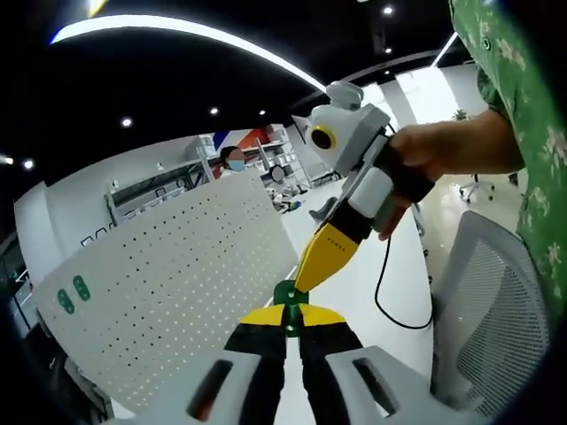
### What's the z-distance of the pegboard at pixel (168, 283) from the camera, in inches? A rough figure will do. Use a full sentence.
The range from the camera to the pegboard at pixel (168, 283) is 12 in.

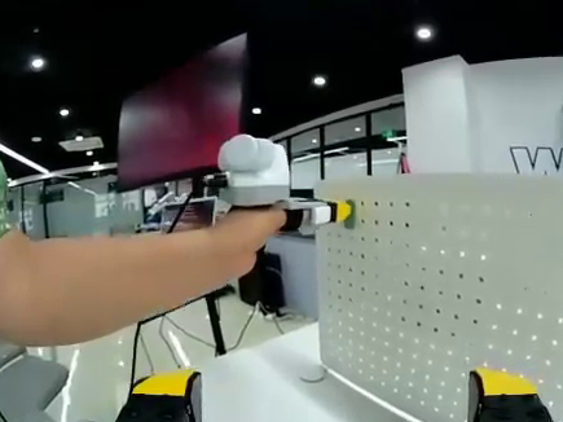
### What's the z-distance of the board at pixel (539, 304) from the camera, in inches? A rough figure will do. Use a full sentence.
The range from the camera to the board at pixel (539, 304) is 6 in.

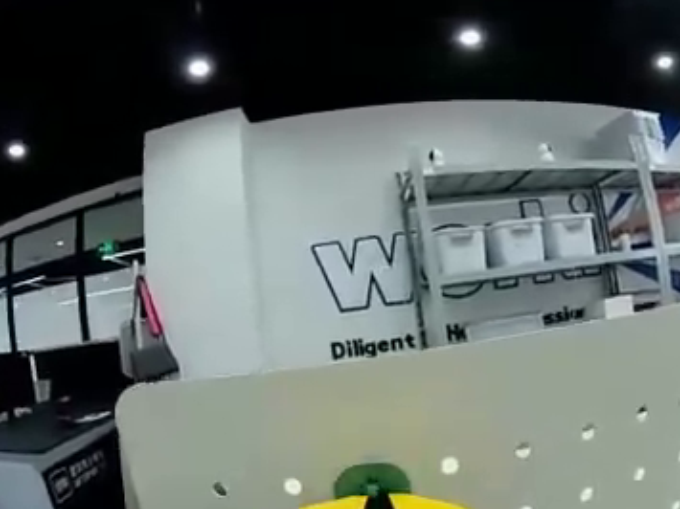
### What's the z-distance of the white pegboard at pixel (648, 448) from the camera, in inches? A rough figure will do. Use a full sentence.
The range from the camera to the white pegboard at pixel (648, 448) is 4 in.

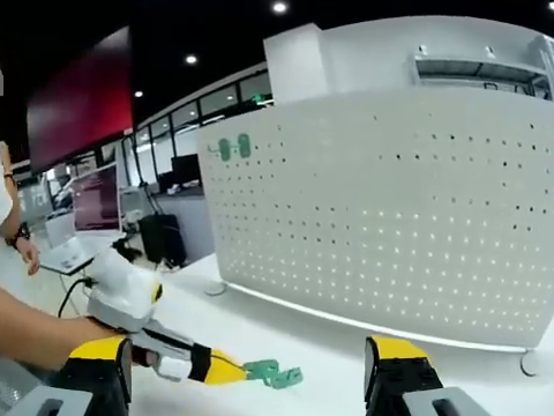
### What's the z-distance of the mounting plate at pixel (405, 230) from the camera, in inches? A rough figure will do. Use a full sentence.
The range from the camera to the mounting plate at pixel (405, 230) is 12 in.

